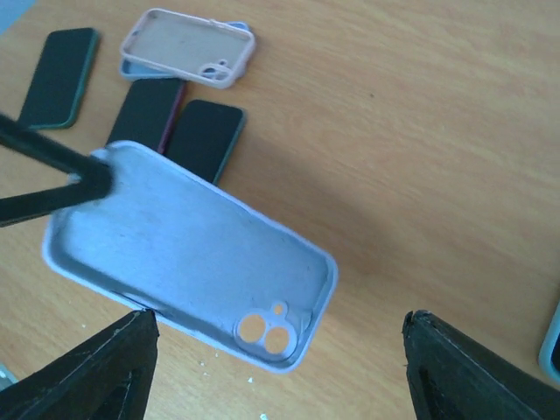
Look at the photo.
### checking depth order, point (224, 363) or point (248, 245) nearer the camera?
Point (248, 245).

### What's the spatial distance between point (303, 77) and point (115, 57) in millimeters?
Around 241 mm.

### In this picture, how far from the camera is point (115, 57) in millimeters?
Around 426 mm.

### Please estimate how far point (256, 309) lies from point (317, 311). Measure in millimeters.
Around 37 mm.

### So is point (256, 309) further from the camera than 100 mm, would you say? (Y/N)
Y.

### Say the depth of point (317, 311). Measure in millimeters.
Around 207 mm.

